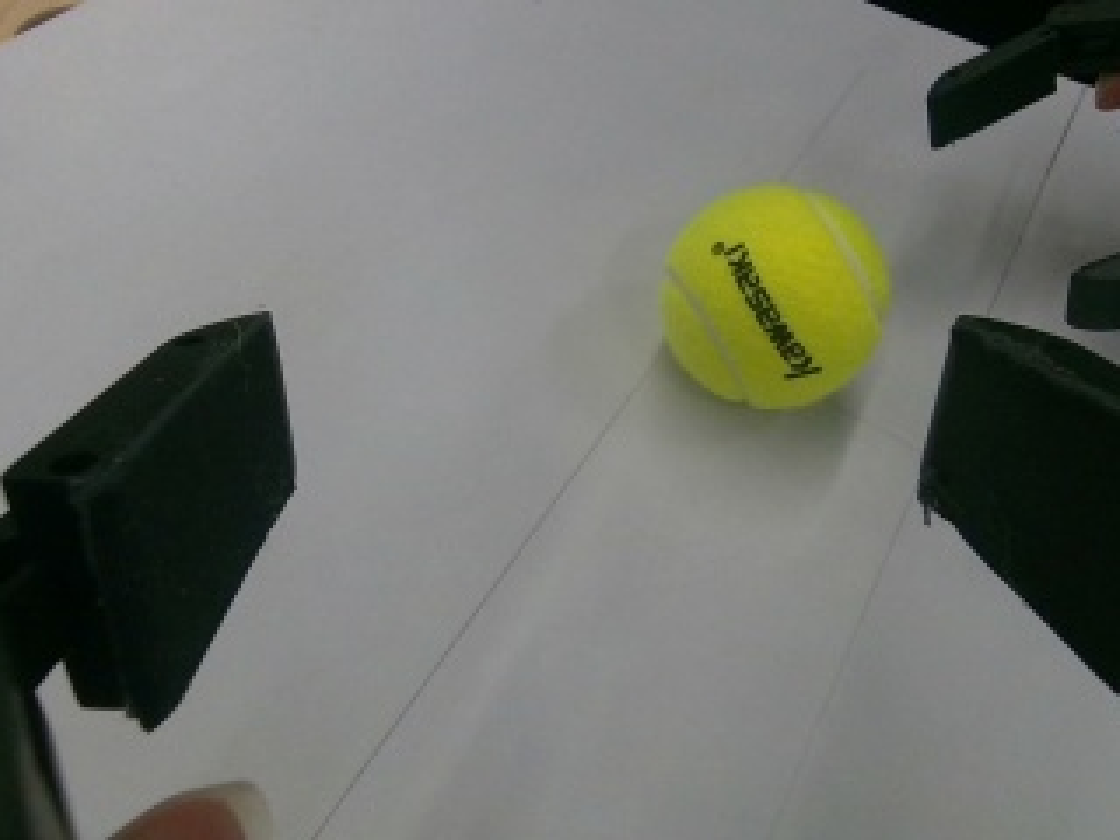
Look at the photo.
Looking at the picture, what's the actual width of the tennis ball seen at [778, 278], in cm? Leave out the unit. 6.3
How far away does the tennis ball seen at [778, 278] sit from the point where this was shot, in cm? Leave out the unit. 20.1
